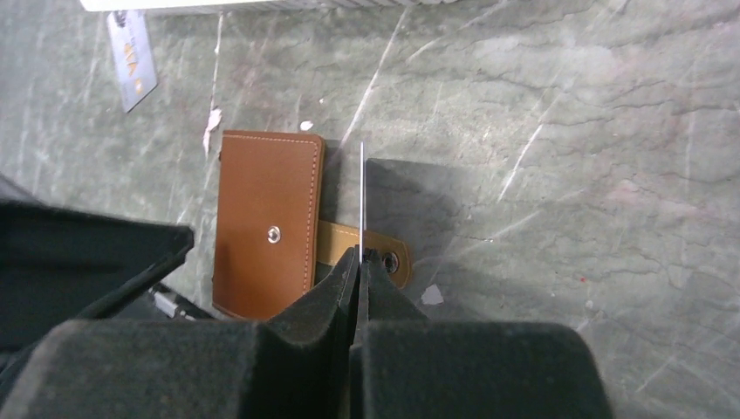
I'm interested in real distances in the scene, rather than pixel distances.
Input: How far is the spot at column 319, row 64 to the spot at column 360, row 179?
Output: 6.5 centimetres.
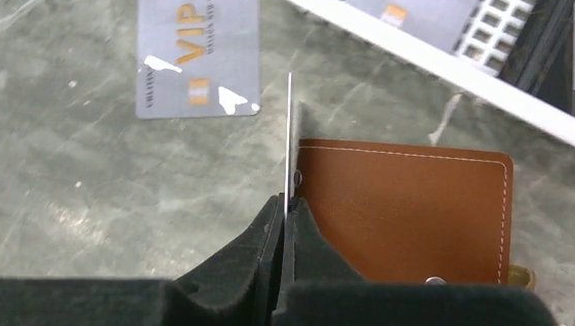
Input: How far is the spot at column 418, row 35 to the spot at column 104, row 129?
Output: 13.8 centimetres.
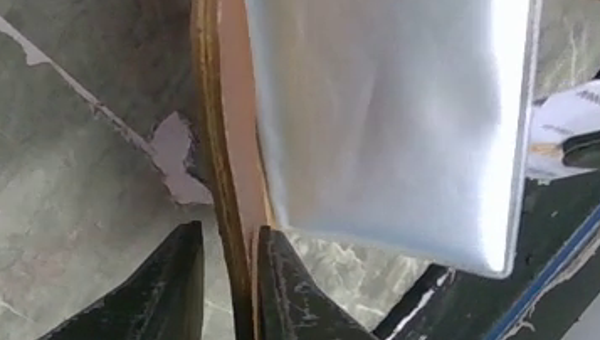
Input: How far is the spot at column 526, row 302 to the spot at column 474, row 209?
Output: 18.5 centimetres.
